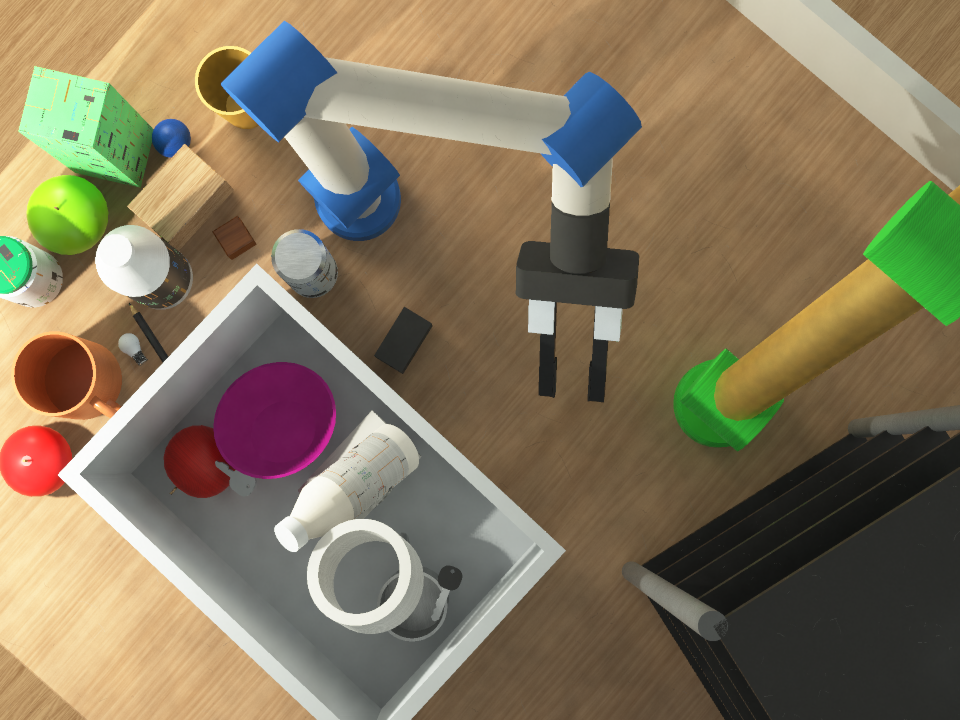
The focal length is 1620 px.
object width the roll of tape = 0.11 m
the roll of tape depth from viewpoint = 1.49 m
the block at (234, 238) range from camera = 1.66 m
